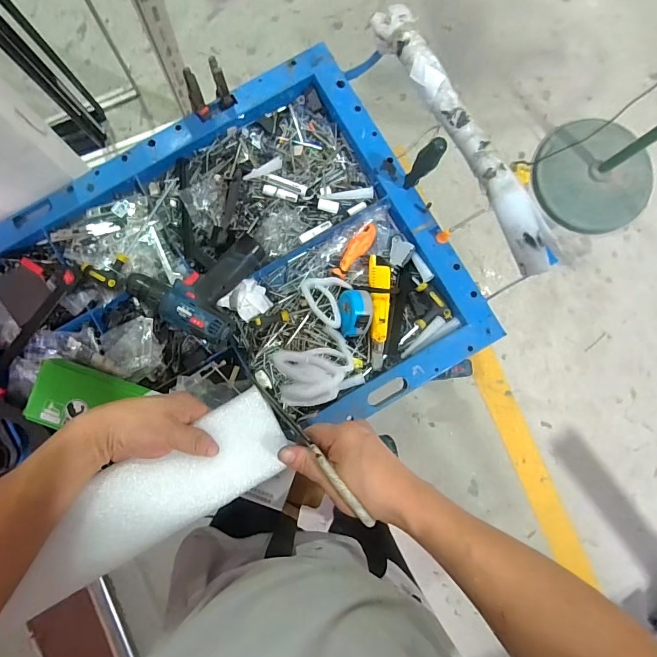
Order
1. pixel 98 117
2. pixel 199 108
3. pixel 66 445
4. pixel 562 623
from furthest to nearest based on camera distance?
pixel 98 117
pixel 199 108
pixel 66 445
pixel 562 623

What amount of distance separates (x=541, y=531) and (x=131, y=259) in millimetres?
1526

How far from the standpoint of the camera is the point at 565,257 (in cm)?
156.0

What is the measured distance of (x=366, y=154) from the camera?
0.701m

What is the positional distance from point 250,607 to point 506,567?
0.215 meters

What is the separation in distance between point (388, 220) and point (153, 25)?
683mm

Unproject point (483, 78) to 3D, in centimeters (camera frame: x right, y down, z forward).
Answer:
(54.4, -88.8, 153.3)

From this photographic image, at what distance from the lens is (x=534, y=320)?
4.930 ft

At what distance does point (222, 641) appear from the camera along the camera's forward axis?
0.283 m

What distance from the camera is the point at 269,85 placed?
2.293ft

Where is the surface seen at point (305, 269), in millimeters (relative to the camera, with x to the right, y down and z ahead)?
(-42, -101, 697)

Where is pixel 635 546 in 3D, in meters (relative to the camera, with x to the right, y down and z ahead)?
(1.046, 0.751, 1.425)

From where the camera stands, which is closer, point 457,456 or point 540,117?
point 457,456

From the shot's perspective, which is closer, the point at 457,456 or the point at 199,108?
the point at 199,108

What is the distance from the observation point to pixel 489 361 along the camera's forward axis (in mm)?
1448

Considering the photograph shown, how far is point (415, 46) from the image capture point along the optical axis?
0.672 meters

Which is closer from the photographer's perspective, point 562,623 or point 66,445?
point 562,623

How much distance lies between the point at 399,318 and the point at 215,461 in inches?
15.67

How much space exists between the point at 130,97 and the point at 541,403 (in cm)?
181.9

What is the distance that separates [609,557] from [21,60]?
2.285 m

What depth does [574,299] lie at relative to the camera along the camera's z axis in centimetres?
153.2

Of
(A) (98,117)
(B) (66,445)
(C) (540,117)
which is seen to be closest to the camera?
(B) (66,445)

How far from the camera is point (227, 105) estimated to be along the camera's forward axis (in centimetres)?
70.4
